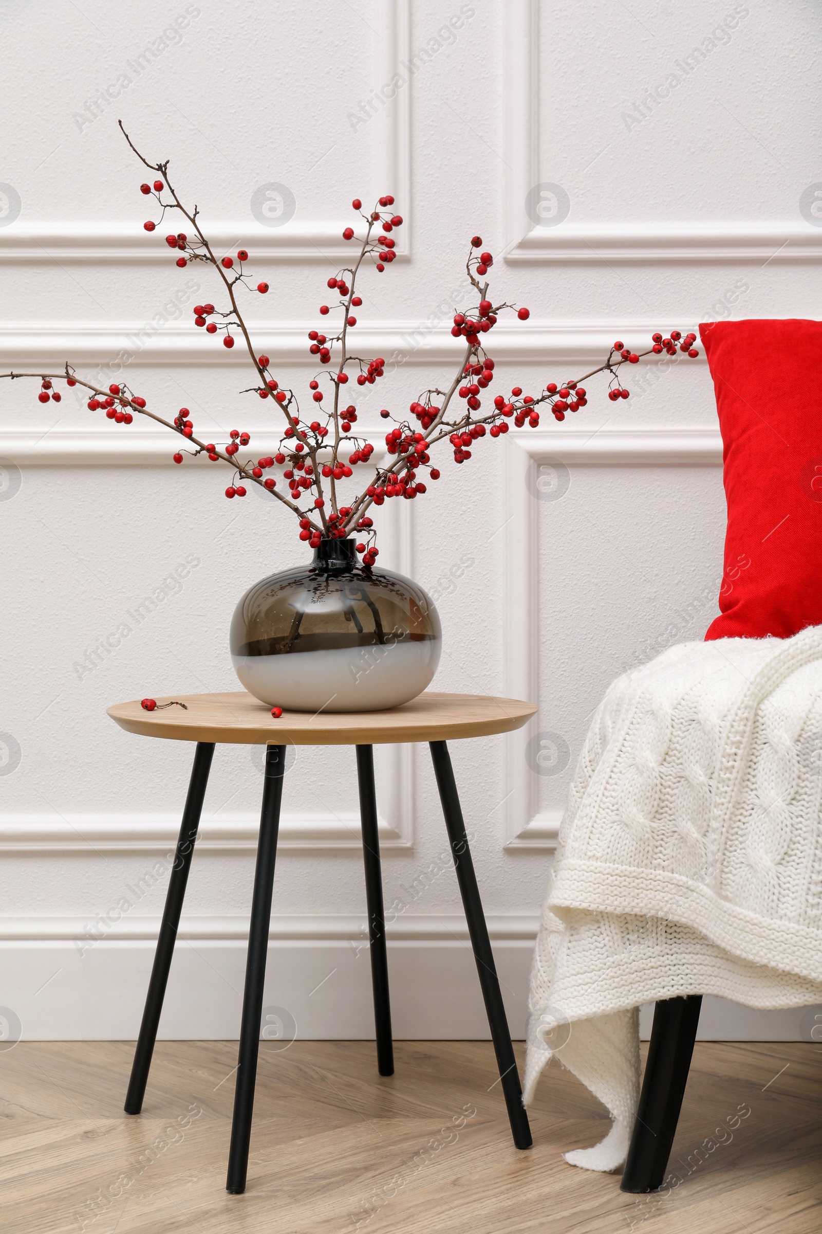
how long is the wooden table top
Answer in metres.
0.43 meters
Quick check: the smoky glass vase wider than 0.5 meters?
No
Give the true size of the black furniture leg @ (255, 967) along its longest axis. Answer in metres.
0.46 meters
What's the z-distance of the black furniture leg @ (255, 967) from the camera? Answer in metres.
1.60 meters
